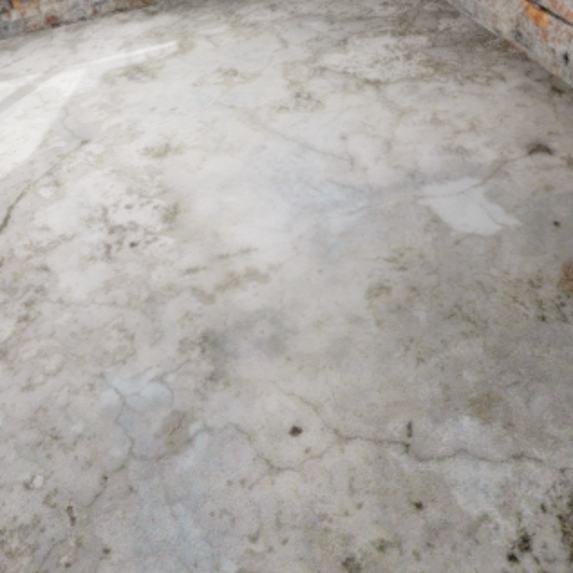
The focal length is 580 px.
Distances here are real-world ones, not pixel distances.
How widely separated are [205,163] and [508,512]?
206 cm

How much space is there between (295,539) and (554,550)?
72 centimetres

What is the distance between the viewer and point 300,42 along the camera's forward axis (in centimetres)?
390

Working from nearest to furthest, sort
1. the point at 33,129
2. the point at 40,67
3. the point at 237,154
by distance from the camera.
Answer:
the point at 237,154 → the point at 33,129 → the point at 40,67

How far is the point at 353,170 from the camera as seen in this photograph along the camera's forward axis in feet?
9.72

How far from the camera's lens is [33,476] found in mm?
1977

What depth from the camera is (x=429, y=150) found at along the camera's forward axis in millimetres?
3039

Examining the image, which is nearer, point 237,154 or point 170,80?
point 237,154

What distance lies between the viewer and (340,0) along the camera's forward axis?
4293mm

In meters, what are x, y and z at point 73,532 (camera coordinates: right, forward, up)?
(-0.69, 1.87, -0.77)

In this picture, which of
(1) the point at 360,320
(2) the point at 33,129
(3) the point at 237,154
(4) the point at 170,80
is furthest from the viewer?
(4) the point at 170,80

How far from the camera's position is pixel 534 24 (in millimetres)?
3445

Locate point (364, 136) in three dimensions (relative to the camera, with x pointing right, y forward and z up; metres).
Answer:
(0.41, 3.15, 0.83)

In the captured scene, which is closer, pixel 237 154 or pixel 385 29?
pixel 237 154

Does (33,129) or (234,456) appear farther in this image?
(33,129)

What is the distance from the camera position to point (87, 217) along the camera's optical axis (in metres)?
2.81

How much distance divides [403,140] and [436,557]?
2.01m

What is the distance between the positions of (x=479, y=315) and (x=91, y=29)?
368 cm

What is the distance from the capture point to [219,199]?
2.86 metres

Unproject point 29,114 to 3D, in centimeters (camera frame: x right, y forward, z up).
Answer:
(-168, 348, 113)

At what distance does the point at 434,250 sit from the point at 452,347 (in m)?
0.49

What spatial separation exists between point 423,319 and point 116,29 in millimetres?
3404

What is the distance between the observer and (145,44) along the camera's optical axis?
4.04 m
